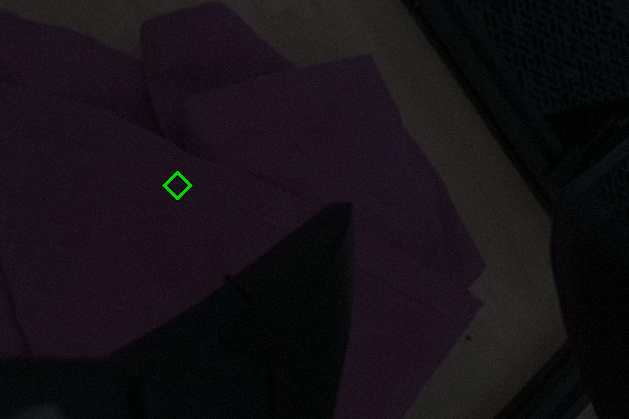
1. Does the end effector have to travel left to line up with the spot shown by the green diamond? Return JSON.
{"estimate": true}
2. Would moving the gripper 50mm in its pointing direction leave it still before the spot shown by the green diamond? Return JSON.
{"estimate": true}
